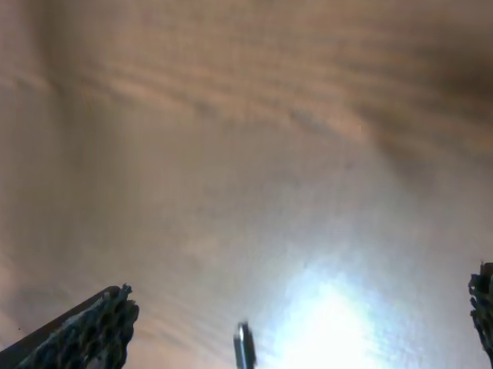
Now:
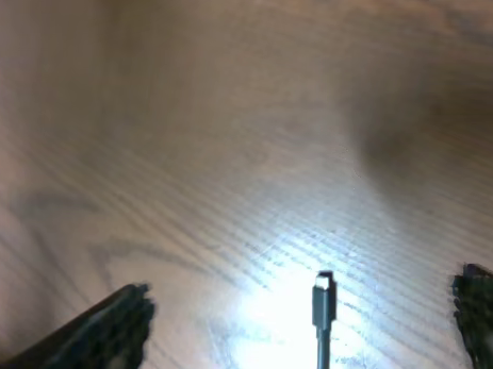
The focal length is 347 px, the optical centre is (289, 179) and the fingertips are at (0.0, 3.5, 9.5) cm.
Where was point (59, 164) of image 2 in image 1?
[37, 263]
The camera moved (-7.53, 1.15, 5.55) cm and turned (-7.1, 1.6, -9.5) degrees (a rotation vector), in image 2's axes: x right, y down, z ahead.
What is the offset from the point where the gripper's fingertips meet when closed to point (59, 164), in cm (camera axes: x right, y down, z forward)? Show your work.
Same point in image 1: (37, 263)
Lens distortion: small
With the camera's turn undone = (37, 263) rotated by (7.1, -1.6, 9.5) degrees = (19, 177)
Disparity in x = 19 − 59 = -40 px
Pixels from centre = 19 − 289 = -270 px
Depth = (focal length × move right − pixels from centre × move ahead) ÷ disparity = (347 × (-7.53) − (-270) × 5.55) ÷ (-40) = (-2612.91 − (-1498.5)) ÷ (-40) = -1114.41 ÷ (-40) = 27.9 cm
Right of the camera ≈ -18.8 cm
Down from the camera ≈ -1.2 cm
From the fingertips = (right, down, depth) − fingertips = (-18.8, -1.2, 27.9) − (0.0, 3.5, 9.5) = (-18.8, -4.7, 18.4) cm
Is that point where the fingertips would close? no
